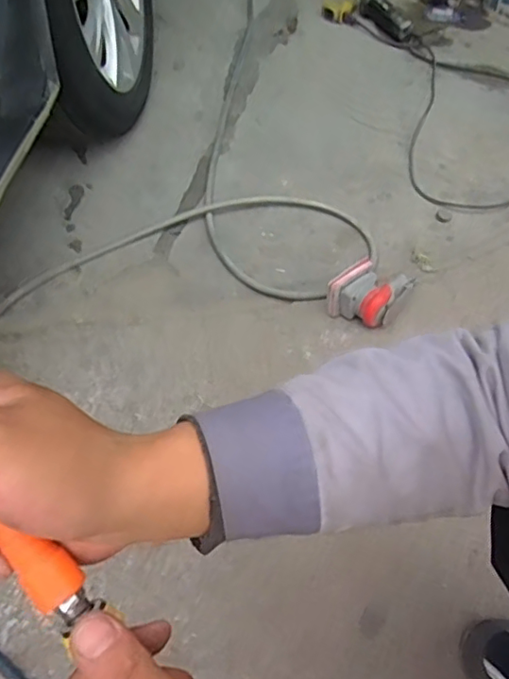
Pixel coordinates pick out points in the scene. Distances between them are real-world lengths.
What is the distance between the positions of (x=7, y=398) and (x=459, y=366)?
8.85 inches

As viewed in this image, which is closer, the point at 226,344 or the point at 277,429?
the point at 277,429

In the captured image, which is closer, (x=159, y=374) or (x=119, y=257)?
(x=159, y=374)

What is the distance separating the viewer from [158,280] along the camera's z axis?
1094mm

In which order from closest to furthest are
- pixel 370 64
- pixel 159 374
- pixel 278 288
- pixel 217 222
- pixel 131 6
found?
pixel 159 374
pixel 278 288
pixel 217 222
pixel 131 6
pixel 370 64

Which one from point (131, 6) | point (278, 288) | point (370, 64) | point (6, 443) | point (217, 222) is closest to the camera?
point (6, 443)

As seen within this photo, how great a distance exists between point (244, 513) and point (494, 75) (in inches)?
60.87

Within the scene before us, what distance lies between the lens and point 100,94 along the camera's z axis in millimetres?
1192

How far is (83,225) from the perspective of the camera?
1200 mm

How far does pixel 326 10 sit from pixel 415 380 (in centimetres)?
175.0

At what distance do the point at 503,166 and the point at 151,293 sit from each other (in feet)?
2.614

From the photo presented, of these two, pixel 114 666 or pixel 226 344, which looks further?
pixel 226 344

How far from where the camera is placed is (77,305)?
104.7 cm

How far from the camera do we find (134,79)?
1353 mm

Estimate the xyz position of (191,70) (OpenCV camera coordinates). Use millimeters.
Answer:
(-169, -728, 1589)

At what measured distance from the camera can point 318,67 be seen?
1.516 metres

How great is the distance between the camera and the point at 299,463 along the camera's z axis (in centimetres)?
27.9

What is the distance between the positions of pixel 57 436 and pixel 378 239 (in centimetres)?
96.0

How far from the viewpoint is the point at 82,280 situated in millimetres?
1092

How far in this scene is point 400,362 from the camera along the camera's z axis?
308mm

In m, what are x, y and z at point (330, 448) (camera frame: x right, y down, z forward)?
(0.039, 0.056, 0.287)

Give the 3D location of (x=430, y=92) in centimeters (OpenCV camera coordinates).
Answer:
(44.2, -61.9, 142.4)

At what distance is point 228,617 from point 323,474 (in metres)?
0.483
